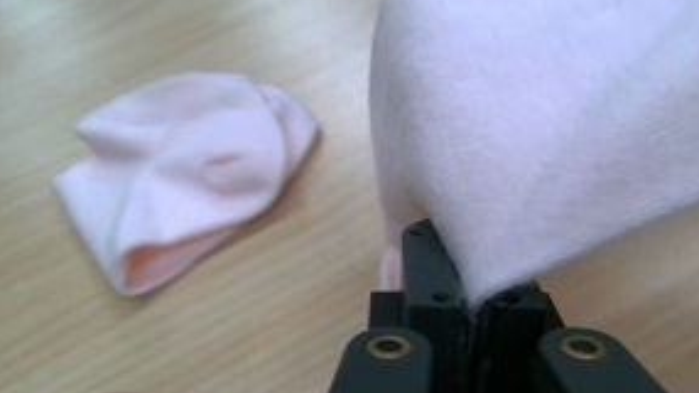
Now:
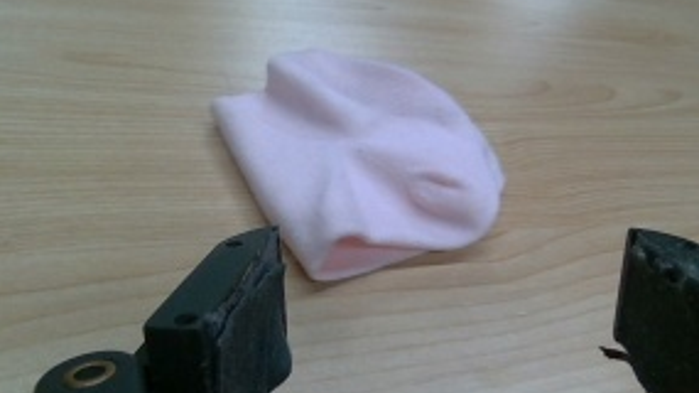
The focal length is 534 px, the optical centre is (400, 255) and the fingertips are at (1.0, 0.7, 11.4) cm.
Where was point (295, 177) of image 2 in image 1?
[105, 216]
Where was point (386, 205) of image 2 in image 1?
[192, 202]
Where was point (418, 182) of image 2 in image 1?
[206, 171]
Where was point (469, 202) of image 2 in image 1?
[252, 166]
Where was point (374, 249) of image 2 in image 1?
[184, 247]
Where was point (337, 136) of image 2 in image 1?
[142, 163]
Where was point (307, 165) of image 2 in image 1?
[115, 200]
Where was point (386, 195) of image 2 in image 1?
[191, 193]
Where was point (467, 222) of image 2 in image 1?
[261, 184]
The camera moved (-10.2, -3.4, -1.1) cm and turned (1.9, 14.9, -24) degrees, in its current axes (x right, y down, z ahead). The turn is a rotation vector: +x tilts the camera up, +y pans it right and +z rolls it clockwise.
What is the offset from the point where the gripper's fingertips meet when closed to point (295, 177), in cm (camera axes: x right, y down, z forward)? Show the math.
In image 1: (105, 216)
Lens distortion: small
Without the rotation = (105, 216) rotated by (-1.9, -14.9, 24) degrees = (-55, 56)
Disparity in x = -55 − 295 = -350 px
Pixels from centre = -55 − 400 = -455 px
Depth = (focal length × move right − pixels from centre × move ahead) / disparity = (534 × (-10.2) − (-455) × (-1.1)) / (-350) = (-5446.8 − 500.5) / (-350) = -5947.3 / (-350) = 17.0 cm
Right of the camera = (x − centre x) × depth / focal length = (295 − 400) × 17.0 / 534 = -3.3 cm
Down from the camera = (y − centre y) × depth / focal length = (177 − 255) × 17.0 / 534 = -2.5 cm
From the fingertips = (right, down, depth) − fingertips = (-3.3, -2.5, 17.0) − (1.0, 0.7, 11.4) = (-4.3, -3.2, 5.6) cm
Would the fingertips close on that exact spot? no
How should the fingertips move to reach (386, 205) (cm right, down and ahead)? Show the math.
In image 1: (192, 202)
Lens distortion: small
Without the rotation = (192, 202) rotated by (-1.9, -14.9, 24) degrees = (60, 91)
Disparity in x = 60 − 386 = -326 px
Pixels from centre = 60 − 400 = -340 px
Depth = (focal length × move right − pixels from centre × move ahead) / disparity = (534 × (-10.2) − (-340) × (-1.1)) / (-326) = (-5446.8 − 374) / (-326) = -5820.8 / (-326) = 17.9 cm
Right of the camera = (x − centre x) × depth / focal length = (386 − 400) × 17.9 / 534 = -0.5 cm
Down from the camera = (y − centre y) × depth / focal length = (205 − 255) × 17.9 / 534 = -1.7 cm
From the fingertips = (right, down, depth) − fingertips = (-0.5, -1.7, 17.9) − (1.0, 0.7, 11.4) = (-1.5, -2.4, 6.5) cm
Would the fingertips close on that exact spot? no
